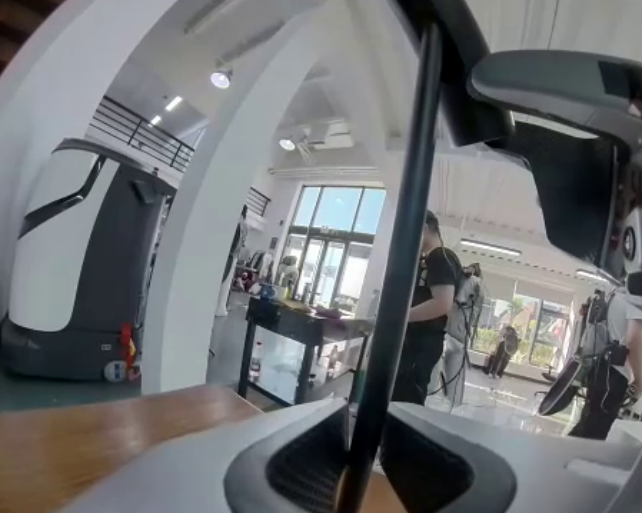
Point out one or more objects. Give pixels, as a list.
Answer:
- stem (403, 220)

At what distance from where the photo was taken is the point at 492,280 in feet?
14.336

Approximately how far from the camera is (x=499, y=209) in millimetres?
2713

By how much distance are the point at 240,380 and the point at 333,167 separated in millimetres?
6574

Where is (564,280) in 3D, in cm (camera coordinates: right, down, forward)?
(596.9, 30.2, 330.4)

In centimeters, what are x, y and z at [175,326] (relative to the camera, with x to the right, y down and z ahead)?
(-55.4, 23.6, 73.4)

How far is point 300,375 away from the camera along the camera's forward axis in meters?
1.039

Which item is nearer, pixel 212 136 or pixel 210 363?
pixel 212 136

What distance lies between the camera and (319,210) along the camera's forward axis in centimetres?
770.6

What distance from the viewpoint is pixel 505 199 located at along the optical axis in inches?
95.70

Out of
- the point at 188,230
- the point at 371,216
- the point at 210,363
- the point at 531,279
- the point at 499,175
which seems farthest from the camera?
the point at 371,216

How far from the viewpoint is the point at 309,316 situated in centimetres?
106.4

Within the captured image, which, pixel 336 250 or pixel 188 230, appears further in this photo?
pixel 336 250

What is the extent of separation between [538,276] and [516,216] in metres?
2.754

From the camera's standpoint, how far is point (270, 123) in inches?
37.81

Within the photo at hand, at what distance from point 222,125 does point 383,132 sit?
1.870 metres

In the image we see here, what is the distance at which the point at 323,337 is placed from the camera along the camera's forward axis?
109.7cm

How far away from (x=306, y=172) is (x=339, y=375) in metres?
7.157
